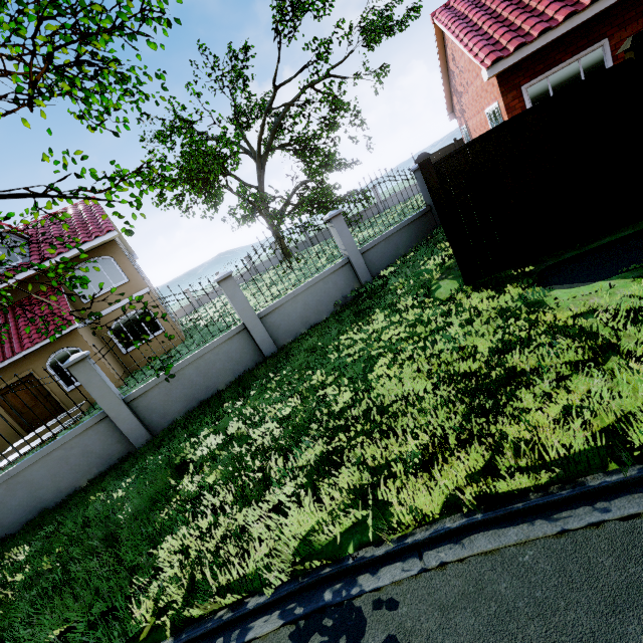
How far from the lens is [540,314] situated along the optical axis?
456 cm

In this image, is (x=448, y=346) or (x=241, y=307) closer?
(x=448, y=346)

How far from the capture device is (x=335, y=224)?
936 centimetres

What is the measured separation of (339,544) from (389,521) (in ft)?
1.78

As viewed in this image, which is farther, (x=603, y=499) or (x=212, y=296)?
(x=212, y=296)

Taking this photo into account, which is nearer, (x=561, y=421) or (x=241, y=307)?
(x=561, y=421)

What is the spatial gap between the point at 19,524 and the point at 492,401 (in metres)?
9.61

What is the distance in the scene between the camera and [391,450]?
3.86m

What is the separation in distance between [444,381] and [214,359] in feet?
19.6

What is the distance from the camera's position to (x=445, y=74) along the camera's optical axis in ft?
50.2

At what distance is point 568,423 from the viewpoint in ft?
10.0

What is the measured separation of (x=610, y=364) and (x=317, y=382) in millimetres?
4188

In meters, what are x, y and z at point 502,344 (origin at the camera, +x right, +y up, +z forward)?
(2.52, -0.31, 4.47)

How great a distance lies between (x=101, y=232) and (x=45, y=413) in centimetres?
833

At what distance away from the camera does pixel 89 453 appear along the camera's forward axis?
24.0 ft

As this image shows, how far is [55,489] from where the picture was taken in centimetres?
708

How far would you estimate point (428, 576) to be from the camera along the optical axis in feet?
8.27

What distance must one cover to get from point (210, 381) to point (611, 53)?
44.1 ft

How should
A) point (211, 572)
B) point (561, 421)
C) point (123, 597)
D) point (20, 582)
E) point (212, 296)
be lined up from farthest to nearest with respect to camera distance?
1. point (212, 296)
2. point (20, 582)
3. point (123, 597)
4. point (211, 572)
5. point (561, 421)

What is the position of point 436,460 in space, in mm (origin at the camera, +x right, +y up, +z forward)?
(1213, -1467, 3389)

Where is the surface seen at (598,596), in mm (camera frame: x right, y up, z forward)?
(1700, -1688, 1975)

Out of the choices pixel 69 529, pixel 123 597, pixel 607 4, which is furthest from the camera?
pixel 607 4

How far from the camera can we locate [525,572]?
2.25 m
